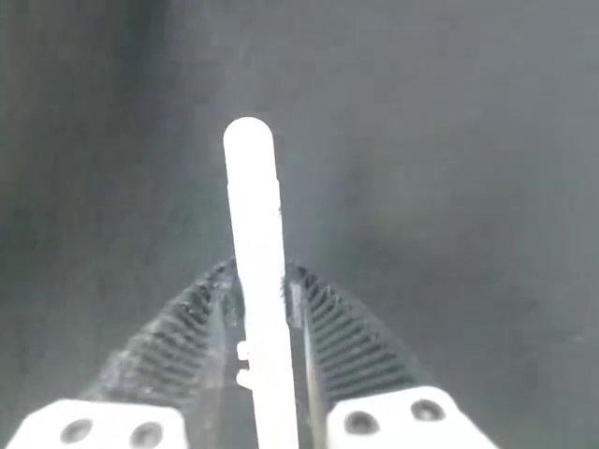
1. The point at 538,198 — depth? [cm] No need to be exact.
22cm.
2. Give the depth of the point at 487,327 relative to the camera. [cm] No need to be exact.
21cm.
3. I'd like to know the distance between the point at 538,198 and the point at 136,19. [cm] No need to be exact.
21cm.
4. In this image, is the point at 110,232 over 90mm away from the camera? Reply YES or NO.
YES.
